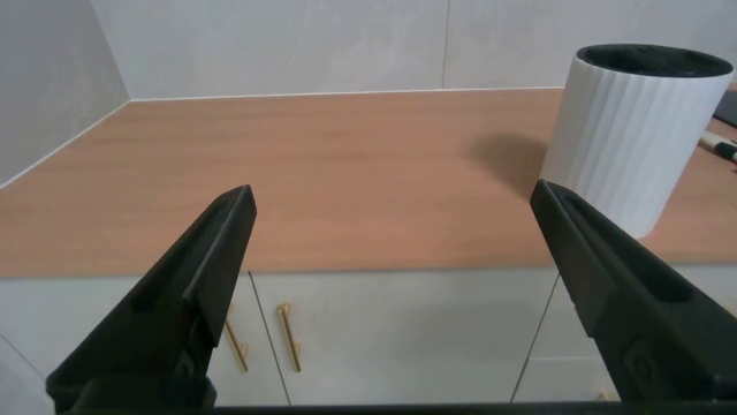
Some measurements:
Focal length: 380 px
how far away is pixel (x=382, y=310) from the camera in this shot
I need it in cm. Approximately 50.2 centimetres.
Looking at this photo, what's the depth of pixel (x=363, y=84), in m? Approximately 0.913 metres.
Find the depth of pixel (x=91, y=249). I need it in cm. Approximately 46.7 centimetres.
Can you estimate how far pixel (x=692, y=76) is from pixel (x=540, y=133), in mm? Approximately 367 millimetres.
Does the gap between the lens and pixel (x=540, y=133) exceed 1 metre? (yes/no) No.
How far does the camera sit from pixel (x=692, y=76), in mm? Approximately 344 millimetres.
